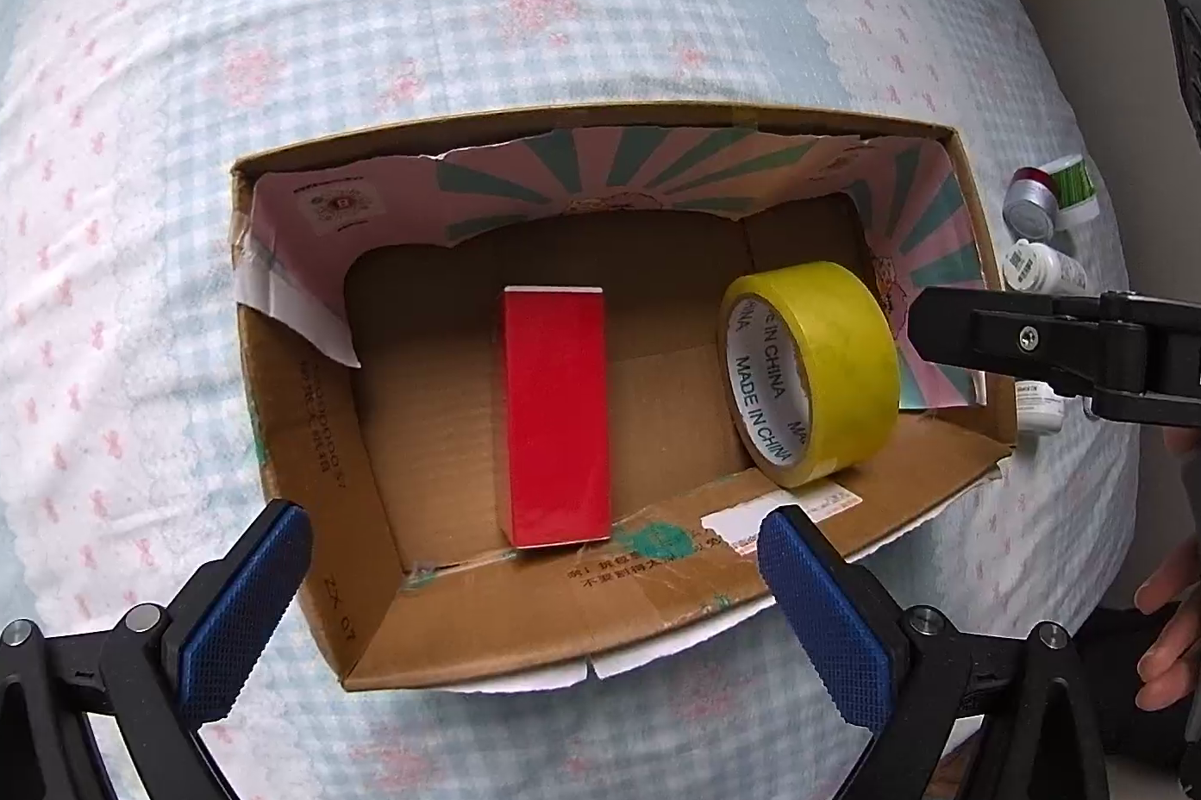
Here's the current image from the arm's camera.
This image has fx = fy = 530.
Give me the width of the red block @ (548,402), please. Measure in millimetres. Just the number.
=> 44
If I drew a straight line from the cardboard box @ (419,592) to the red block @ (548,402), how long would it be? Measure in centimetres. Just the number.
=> 9.8
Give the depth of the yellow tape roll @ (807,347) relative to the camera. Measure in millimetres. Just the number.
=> 178
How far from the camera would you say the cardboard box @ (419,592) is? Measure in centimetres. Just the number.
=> 20.4
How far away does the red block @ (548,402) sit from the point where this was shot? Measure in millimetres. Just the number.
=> 207
